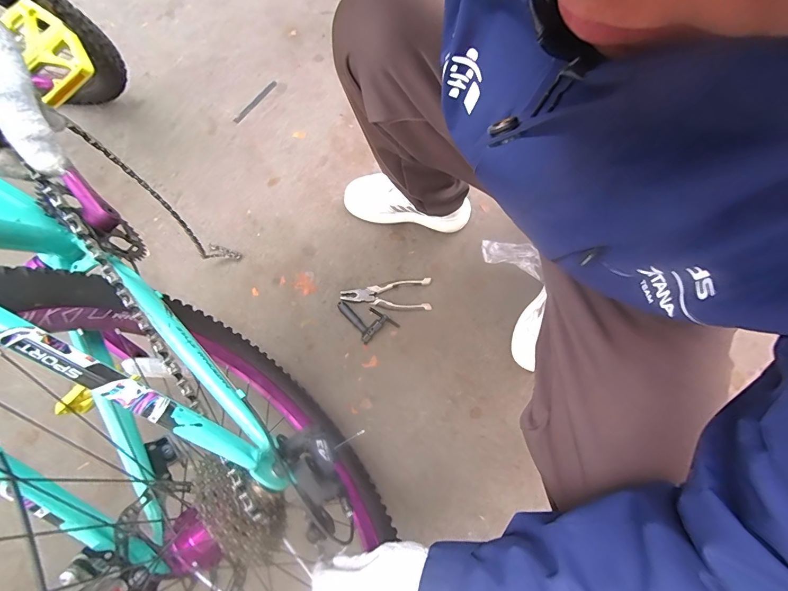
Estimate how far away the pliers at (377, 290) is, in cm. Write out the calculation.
Edges: (339, 299), (432, 280)
Physical span across the line of sight ~ 20.4 cm
Span in the image = sqrt((432 - 339)**2 + (299 - 280)**2) = 95 px
Focal length ~ 360 px
Distance = focal length * physical span / span in the image = 360 * 20.4 / 95 = 77.3 cm
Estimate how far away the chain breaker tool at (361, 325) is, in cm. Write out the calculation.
Edges: (340, 300), (370, 340)
Physical span across the line of sight ~ 10.7 cm
Span in the image = sqrt((370 - 340)**2 + (340 - 300)**2) = 50 px
Distance = focal length * physical span / span in the image = 360 * 10.7 / 50 = 77.0 cm
